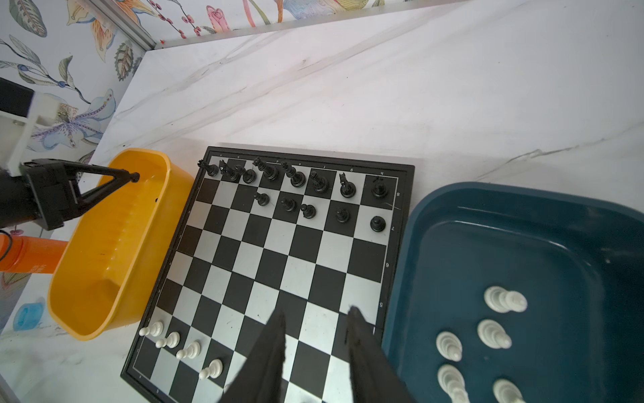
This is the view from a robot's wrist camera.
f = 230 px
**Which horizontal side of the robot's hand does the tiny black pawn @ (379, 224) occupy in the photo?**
Right

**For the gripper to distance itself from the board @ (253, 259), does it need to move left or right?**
Right

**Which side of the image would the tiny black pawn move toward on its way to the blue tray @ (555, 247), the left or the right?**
Right

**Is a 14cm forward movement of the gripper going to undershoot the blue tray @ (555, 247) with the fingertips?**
Nope

